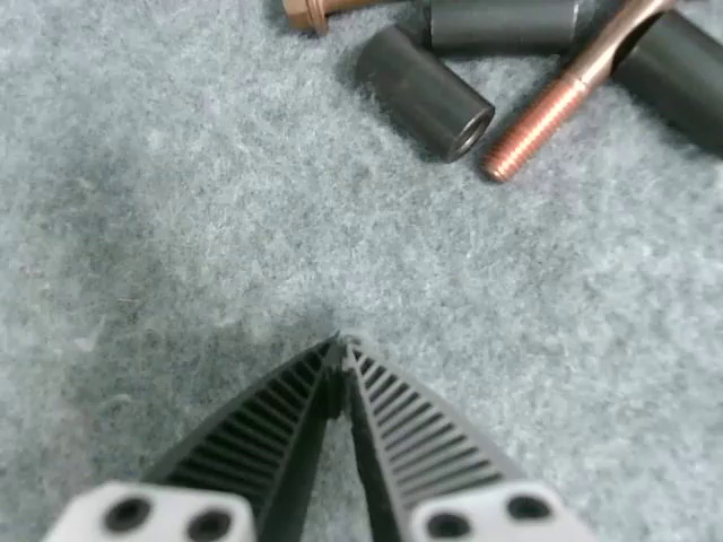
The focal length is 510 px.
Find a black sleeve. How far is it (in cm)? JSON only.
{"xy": [424, 94], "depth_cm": 12.4}
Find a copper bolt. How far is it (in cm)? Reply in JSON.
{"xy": [569, 92], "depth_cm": 12.0}
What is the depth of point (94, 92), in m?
0.157
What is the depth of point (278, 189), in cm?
14.3
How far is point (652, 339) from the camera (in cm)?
12.2
